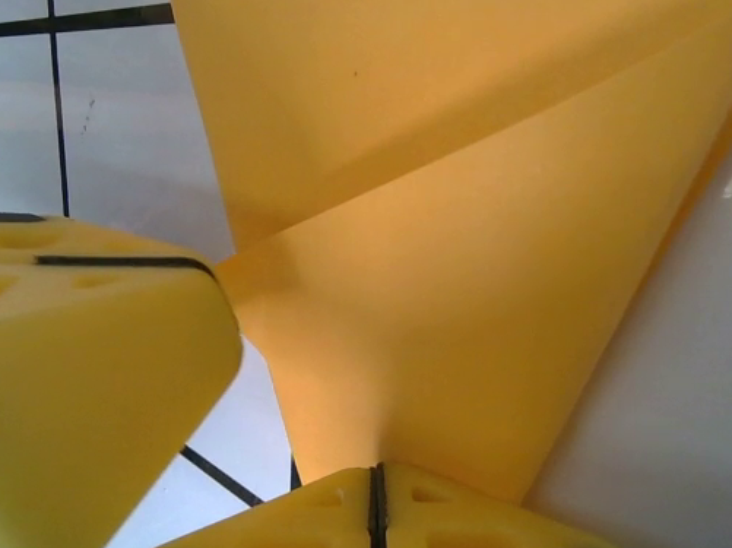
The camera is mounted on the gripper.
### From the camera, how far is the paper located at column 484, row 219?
7.3 cm.

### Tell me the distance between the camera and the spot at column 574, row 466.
7.5 cm.

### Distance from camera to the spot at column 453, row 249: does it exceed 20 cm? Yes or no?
No.

